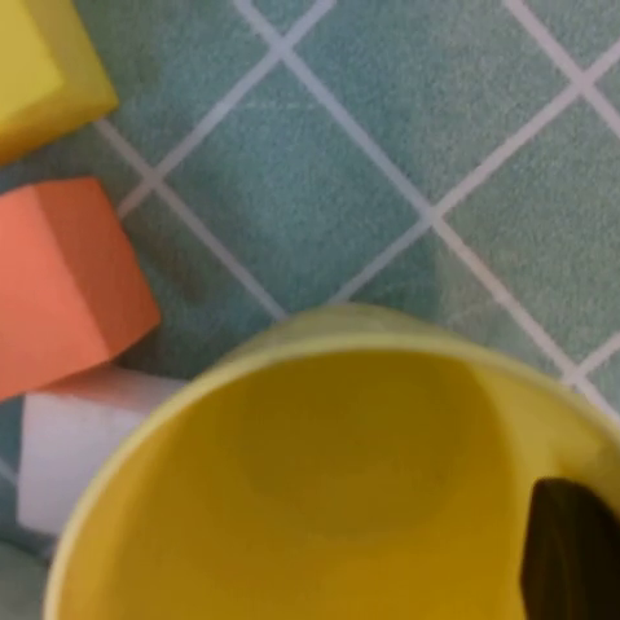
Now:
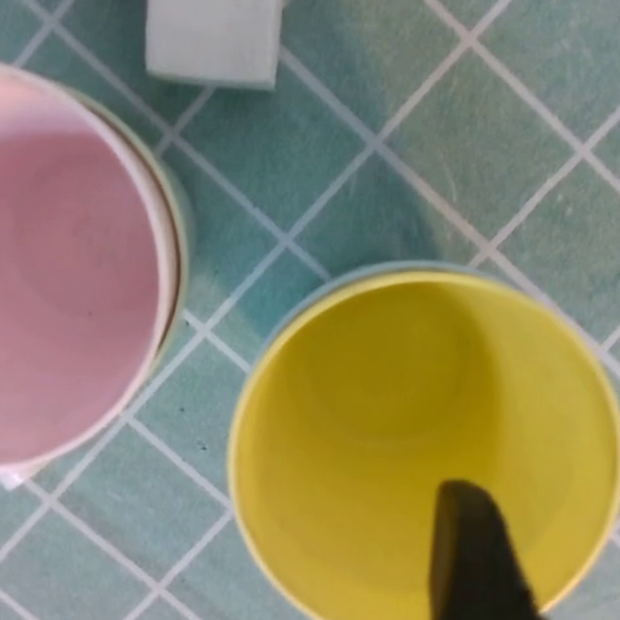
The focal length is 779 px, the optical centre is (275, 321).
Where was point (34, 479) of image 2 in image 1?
out of view
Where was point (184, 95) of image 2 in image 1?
hidden
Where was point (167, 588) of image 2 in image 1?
out of view
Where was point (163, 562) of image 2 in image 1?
out of view
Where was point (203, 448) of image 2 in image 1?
out of view
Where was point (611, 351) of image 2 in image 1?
out of view
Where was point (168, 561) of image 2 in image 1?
out of view
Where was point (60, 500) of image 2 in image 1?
out of view
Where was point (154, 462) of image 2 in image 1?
out of view
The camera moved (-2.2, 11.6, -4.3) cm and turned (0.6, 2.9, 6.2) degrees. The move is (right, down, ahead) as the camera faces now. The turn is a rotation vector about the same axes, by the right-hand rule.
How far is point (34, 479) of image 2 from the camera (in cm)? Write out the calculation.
Match in image 1: out of view, so can't triangulate
Estimated depth ≈ 28.3 cm
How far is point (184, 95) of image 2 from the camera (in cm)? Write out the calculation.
Match in image 1: hidden, so can't triangulate
Estimated depth ≈ 25.7 cm
